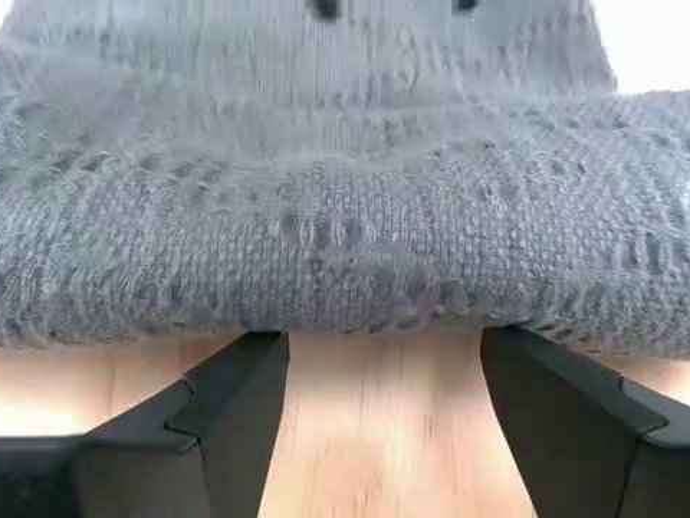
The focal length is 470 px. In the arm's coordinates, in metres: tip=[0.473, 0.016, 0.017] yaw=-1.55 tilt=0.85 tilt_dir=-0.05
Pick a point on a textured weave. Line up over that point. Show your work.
Textured weave: pixel (186, 166)
Spot straight below the gripper: (392, 340)
Error right in the picture ≈ -0.046 m
Error up in the picture ≈ 0.027 m
Picture right, in the arm's axes = (cos(yaw), sin(yaw)) = (cos(-1.55), sin(-1.55)) = (0.021, -1.000)
Picture up, in the arm's axes = (-sin(yaw), cos(yaw)) = (1.000, 0.021)
Move = error right · picture right + error up · picture up = -0.046 · (0.021, -1.000) + 0.027 · (1.000, 0.021) = (0.026, 0.047) m
Goal = tip + move = (0.473, 0.016) + (0.026, 0.047) = (0.499, 0.063) m
Distance to move = √(0.026² + 0.047²) = 0.054 m
Lined up to begin with (within 0.02 m)? 0.054 ≥ 0.02, so no
